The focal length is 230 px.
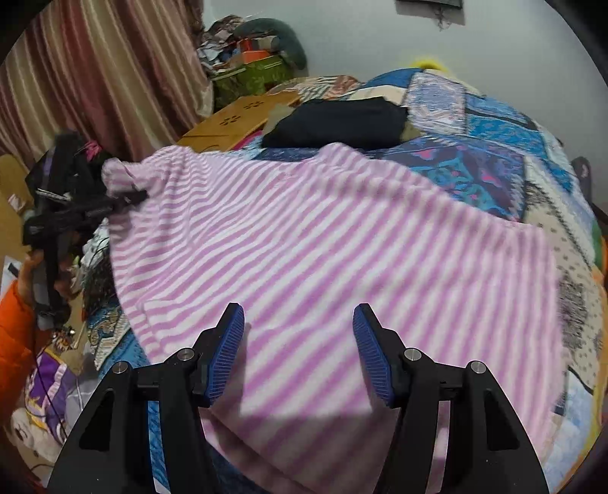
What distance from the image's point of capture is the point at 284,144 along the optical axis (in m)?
0.38

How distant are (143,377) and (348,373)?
9.3 centimetres

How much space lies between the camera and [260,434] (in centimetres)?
8.9

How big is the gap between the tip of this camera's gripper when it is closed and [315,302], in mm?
14

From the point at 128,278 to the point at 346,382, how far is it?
0.647 ft

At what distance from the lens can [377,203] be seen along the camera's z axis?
0.18m

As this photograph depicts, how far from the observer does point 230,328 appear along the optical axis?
98 millimetres

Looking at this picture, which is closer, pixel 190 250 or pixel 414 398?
pixel 414 398

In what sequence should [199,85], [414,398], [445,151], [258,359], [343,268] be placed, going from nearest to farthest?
[414,398], [258,359], [343,268], [445,151], [199,85]

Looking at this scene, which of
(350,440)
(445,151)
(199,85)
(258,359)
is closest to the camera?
(350,440)

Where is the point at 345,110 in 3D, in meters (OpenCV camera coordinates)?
(0.095, -0.273, 0.383)

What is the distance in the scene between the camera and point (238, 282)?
155 millimetres

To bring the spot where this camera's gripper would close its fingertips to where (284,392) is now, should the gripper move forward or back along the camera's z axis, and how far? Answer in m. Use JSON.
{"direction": "back", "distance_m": 0.027}

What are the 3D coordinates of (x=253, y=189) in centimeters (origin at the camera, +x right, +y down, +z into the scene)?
(-4.1, -6.2, 21.9)

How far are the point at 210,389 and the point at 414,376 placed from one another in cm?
6.8

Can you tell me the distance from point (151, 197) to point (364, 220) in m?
0.24

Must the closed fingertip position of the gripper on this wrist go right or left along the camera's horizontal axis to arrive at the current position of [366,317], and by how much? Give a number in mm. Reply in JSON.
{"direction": "right", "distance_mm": 31}

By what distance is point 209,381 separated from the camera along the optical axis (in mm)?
66

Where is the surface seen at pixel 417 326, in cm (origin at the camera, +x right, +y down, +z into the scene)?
(7.0, 4.2, 11.7)

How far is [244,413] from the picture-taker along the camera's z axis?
0.10 m

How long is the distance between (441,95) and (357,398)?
0.70m

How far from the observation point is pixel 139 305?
15.8cm

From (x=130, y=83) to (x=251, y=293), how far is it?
1698mm

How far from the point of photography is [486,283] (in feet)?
0.41

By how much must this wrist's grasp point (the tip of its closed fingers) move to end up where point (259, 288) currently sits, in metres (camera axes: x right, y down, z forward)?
(-0.024, -0.014, 0.019)

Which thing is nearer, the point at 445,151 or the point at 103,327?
the point at 103,327

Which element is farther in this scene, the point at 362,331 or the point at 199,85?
the point at 199,85
